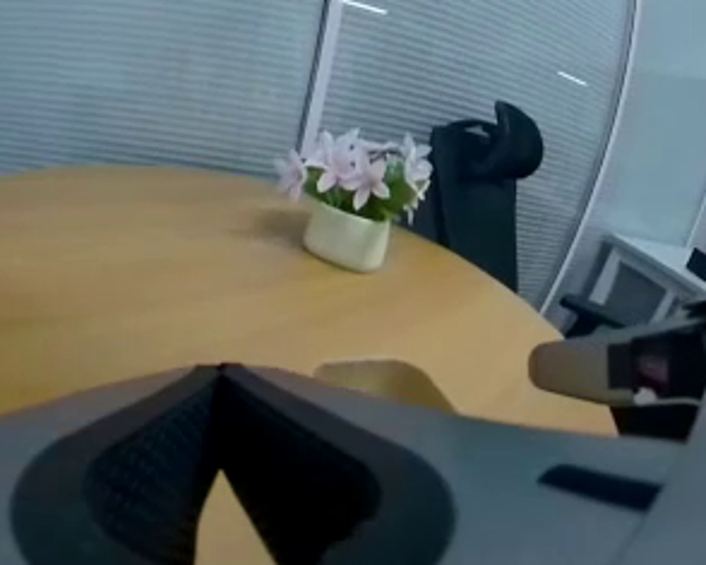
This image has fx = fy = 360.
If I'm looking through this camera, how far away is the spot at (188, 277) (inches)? Measured from the camera, the spot at (188, 277) is 15 in away.
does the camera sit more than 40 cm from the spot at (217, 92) yes
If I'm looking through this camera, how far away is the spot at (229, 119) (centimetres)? The spot at (229, 119) appears at a camera distance of 74 cm.
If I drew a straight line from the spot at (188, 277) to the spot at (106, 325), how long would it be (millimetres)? The spot at (188, 277) and the spot at (106, 325) sit about 122 mm from each other.
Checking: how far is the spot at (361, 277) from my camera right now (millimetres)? Relative to the camera, the spot at (361, 277) sits at a depth of 518 mm.
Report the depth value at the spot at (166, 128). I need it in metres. Seen from the camera, the spot at (166, 128) lies at a depth of 0.70 m.
